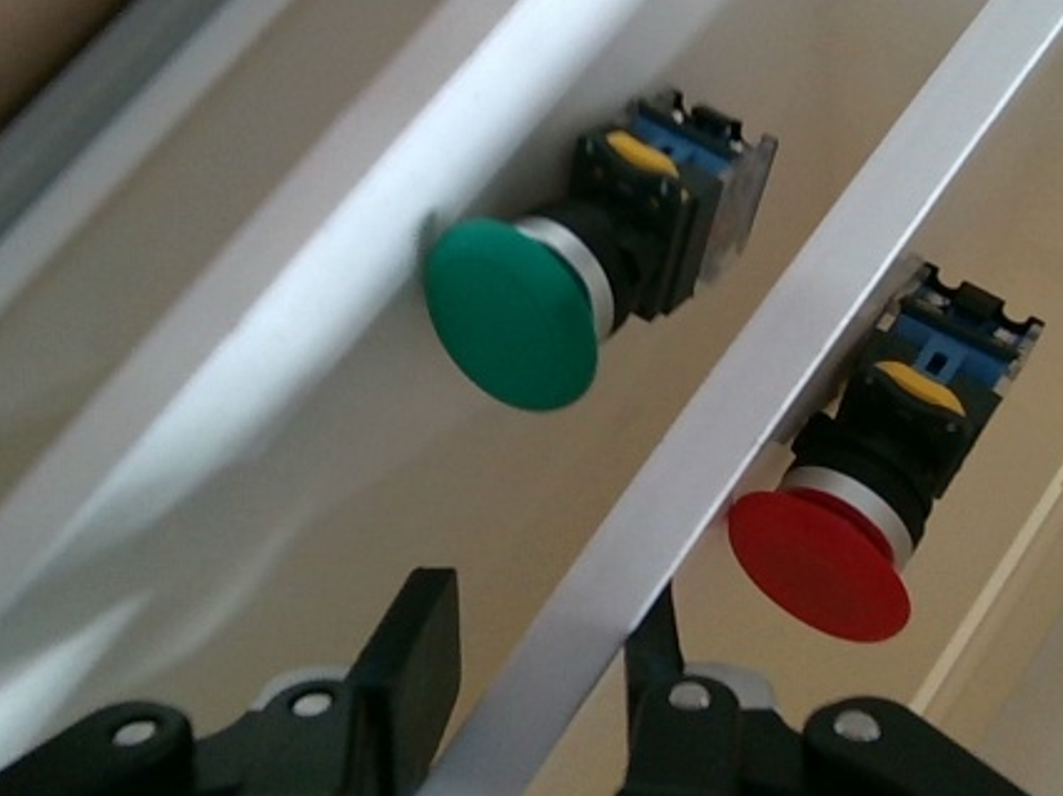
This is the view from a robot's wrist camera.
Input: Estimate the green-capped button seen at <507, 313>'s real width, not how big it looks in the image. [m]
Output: 0.039
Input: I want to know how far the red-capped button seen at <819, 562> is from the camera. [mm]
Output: 174
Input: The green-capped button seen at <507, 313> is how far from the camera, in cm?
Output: 17.3
